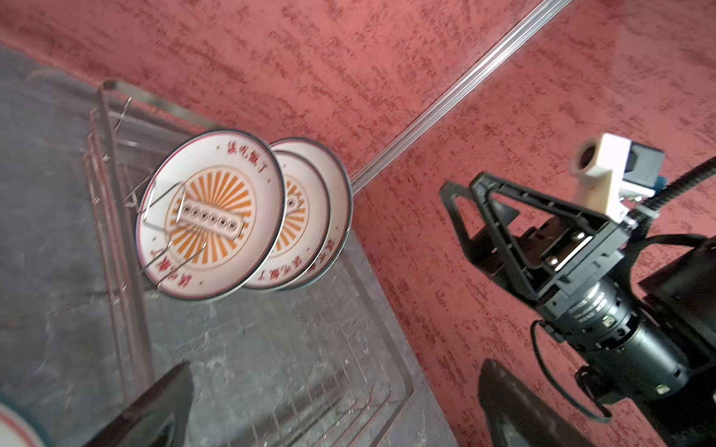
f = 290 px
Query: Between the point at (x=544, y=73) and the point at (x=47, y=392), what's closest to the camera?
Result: point at (x=47, y=392)
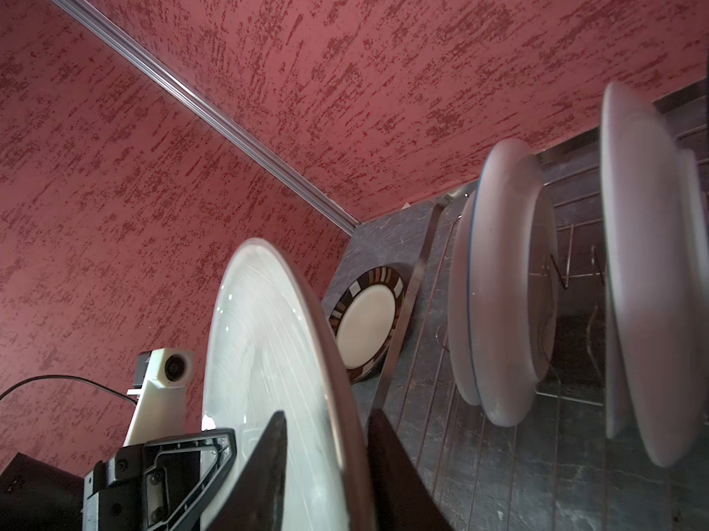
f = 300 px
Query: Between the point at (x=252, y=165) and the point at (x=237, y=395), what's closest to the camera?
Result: point at (x=237, y=395)
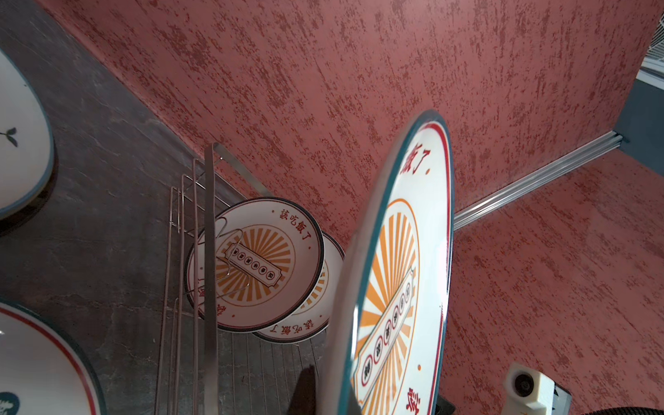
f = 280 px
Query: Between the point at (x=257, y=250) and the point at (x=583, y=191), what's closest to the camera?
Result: point at (x=257, y=250)
